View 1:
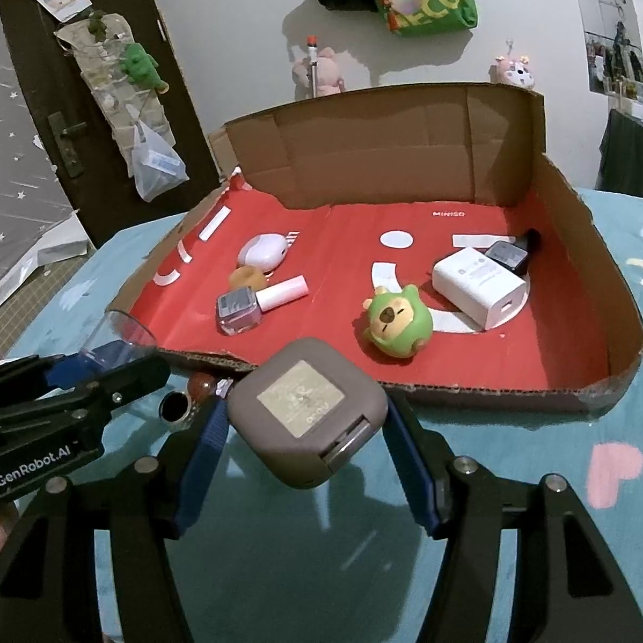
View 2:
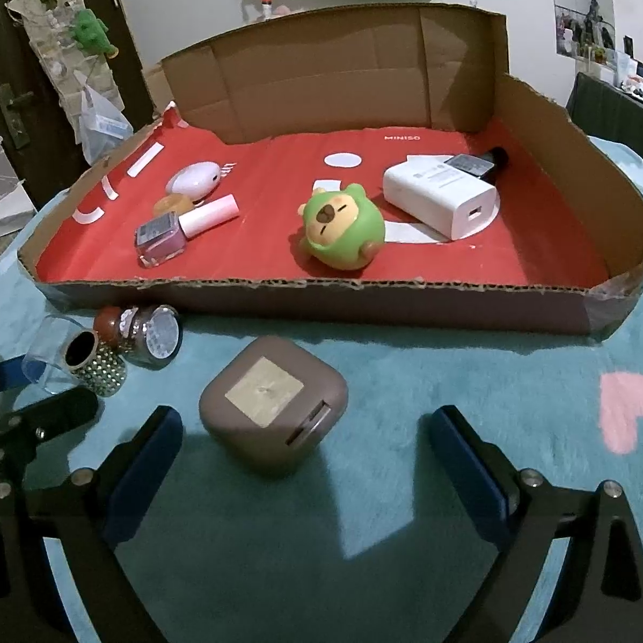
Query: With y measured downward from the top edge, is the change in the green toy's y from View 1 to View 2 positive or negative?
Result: negative
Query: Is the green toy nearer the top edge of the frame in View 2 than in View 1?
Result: yes
